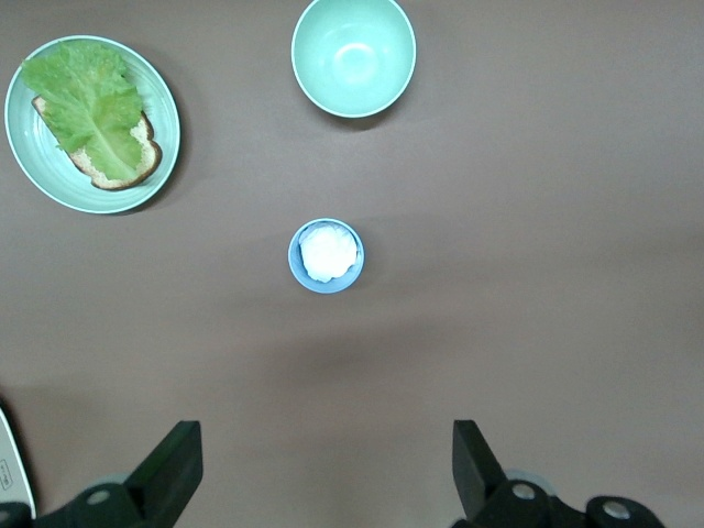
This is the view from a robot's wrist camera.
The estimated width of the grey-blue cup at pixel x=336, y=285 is 8.9 centimetres.
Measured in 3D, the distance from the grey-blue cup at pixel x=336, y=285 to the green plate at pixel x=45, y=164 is 38.2 centimetres.
